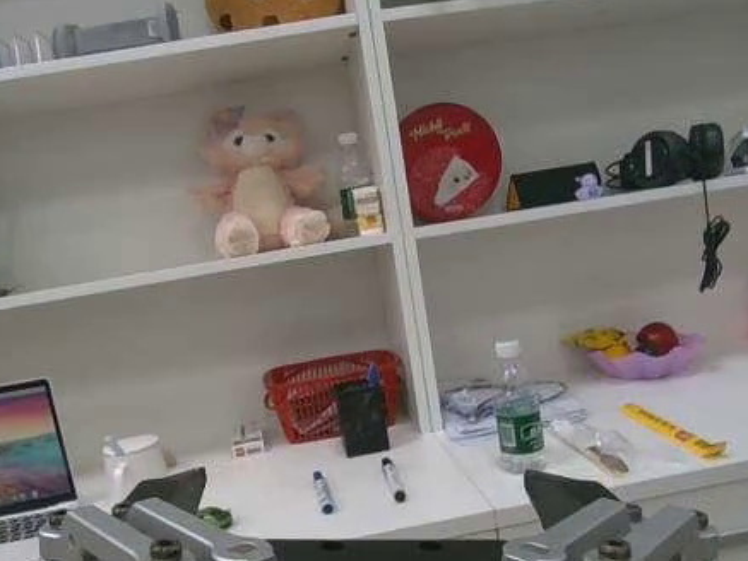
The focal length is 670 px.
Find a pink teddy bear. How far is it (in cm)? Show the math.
Pixel: (255, 151)
Edges: (208, 186), (319, 167)
Size in pixels = sqrt((319 - 208)^2 + (186 - 167)^2) = 113 px
True size: about 20.1 cm
Distance = focal length * true size / size in pixels = 670 * 20.1 / 113 = 119.2 cm
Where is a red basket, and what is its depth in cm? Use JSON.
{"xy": [300, 399], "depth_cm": 117.6}
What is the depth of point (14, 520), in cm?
101.1
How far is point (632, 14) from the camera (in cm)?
125.2
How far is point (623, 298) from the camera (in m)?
1.388
